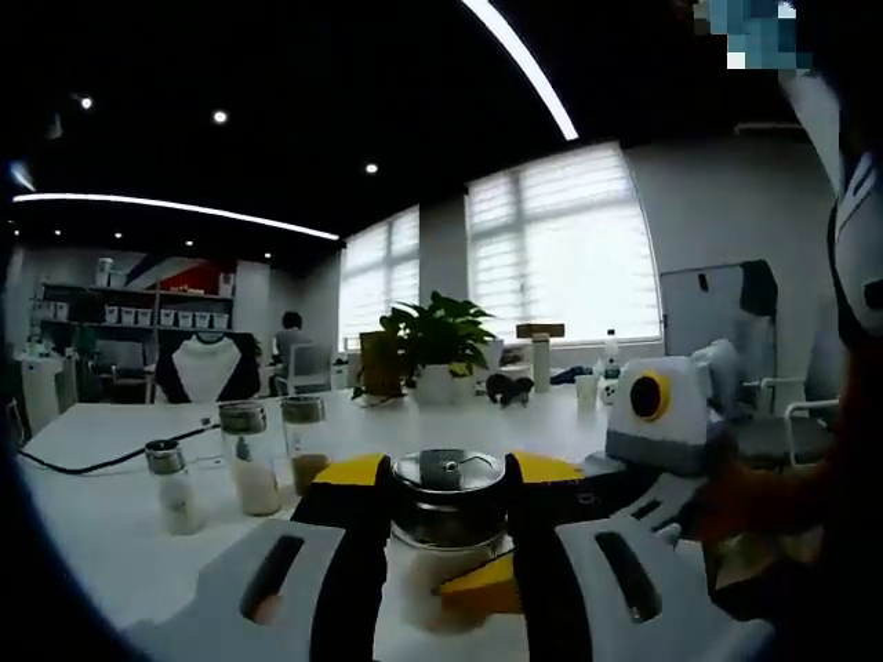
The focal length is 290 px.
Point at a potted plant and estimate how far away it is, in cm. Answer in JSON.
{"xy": [443, 337], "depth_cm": 91.5}
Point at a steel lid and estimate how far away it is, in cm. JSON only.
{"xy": [439, 469], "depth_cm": 9.6}
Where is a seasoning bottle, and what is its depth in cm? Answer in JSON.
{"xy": [243, 419], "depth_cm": 22.2}
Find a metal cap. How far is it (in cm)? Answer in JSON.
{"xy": [298, 407], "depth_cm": 28.7}
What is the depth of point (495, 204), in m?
2.668
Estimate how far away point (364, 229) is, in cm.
392.5
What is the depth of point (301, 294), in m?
4.941
